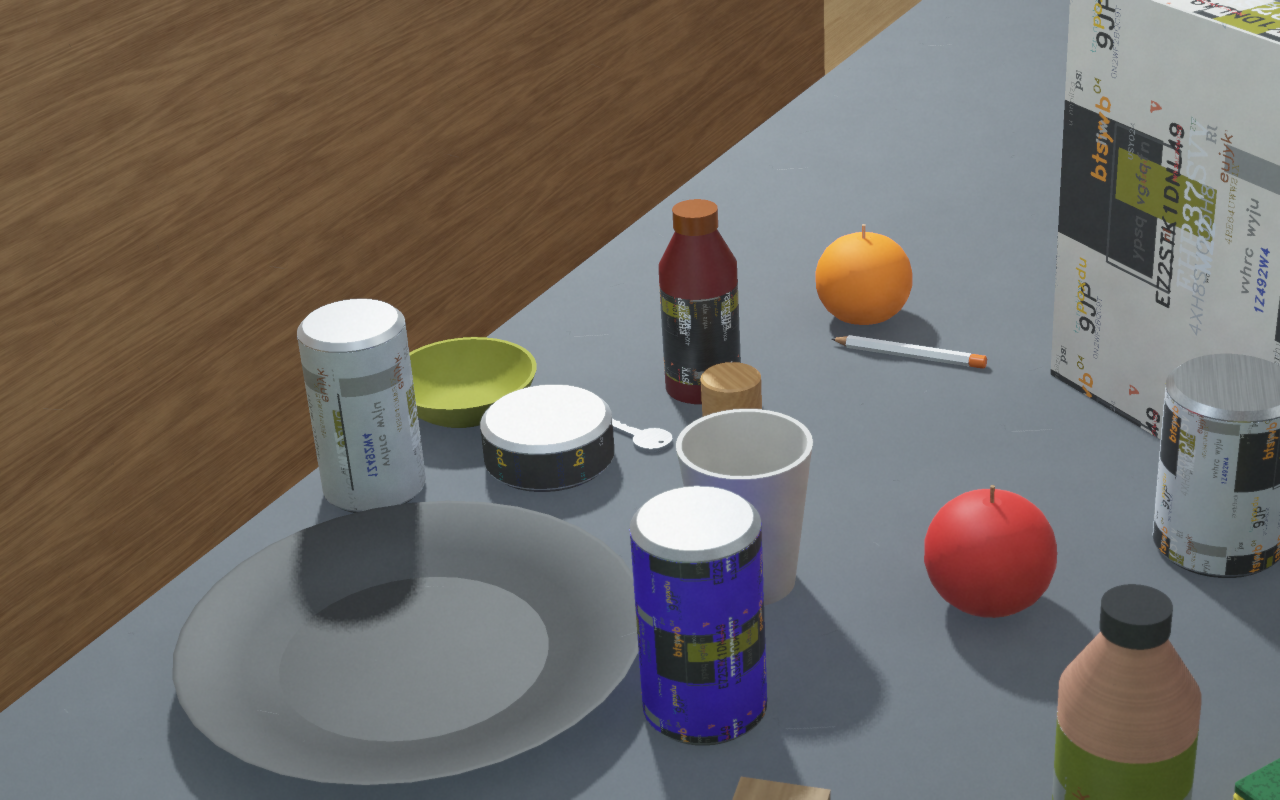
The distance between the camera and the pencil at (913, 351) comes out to 134.6 centimeters.
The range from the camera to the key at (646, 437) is 127.0 centimeters.
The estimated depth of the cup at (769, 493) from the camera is 105.7 centimeters.
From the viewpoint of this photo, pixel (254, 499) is 173.7 centimeters away.
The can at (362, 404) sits 117.3 centimeters from the camera.
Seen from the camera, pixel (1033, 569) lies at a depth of 104.8 centimeters.
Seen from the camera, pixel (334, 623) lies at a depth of 110.8 centimeters.
